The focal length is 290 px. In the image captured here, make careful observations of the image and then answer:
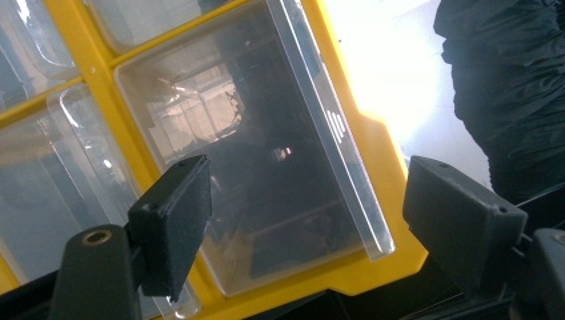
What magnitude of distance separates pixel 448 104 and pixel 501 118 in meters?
0.576

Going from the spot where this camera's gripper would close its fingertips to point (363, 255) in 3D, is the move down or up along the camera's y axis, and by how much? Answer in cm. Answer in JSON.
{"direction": "down", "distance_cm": 3.5}

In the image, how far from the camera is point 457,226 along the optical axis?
7.5cm

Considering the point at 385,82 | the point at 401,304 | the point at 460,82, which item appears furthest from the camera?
the point at 385,82

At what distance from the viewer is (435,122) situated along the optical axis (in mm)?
1929

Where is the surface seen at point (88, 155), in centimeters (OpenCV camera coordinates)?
(-8.9, -0.2, 13.2)

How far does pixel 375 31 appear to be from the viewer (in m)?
1.826

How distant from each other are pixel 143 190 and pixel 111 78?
0.050 metres

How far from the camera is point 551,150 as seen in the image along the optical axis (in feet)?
4.254

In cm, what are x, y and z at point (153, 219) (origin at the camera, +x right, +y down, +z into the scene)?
(-3.0, 1.4, 6.8)

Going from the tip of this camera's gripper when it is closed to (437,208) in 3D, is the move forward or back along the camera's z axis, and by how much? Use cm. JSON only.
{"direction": "back", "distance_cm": 3.0}

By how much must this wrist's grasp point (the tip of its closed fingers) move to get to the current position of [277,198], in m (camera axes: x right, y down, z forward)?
(-0.011, 0.010, 0.016)

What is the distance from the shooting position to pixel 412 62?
184.1 centimetres

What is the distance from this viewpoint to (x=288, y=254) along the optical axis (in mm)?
131

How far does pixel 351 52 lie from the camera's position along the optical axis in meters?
1.881

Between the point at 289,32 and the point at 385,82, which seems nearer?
the point at 289,32

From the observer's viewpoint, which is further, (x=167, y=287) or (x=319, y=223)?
(x=319, y=223)

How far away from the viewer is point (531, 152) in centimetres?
131.8

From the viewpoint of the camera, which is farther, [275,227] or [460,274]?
[275,227]

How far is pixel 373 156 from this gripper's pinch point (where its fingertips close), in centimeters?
3.0

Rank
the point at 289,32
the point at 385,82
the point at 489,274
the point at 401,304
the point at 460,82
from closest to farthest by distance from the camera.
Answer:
1. the point at 489,274
2. the point at 289,32
3. the point at 401,304
4. the point at 460,82
5. the point at 385,82

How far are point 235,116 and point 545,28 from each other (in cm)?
165.3

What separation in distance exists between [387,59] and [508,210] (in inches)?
79.10

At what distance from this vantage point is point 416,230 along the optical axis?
0.092 m

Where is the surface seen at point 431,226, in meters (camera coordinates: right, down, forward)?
(0.044, 0.020, 0.085)

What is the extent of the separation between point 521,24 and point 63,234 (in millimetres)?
1666
